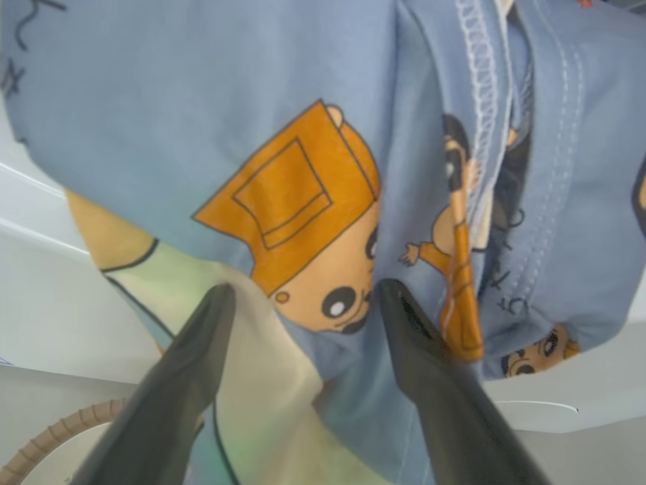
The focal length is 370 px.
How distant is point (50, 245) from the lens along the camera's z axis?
134mm

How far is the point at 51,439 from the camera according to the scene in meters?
0.195

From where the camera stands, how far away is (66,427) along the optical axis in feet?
0.655

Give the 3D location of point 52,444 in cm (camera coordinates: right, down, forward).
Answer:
(-14.5, 10.8, 19.4)

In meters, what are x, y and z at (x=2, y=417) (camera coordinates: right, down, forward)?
(-0.270, 0.148, 0.302)

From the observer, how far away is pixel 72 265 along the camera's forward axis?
0.146 m

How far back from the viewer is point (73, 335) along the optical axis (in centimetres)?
21.4

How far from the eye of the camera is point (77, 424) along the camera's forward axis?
0.661ft

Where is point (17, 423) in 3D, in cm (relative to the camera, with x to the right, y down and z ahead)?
(-25.6, 15.2, 30.2)

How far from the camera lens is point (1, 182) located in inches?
4.68

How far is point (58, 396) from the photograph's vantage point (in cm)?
31.9

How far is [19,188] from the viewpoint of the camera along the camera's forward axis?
0.122 m
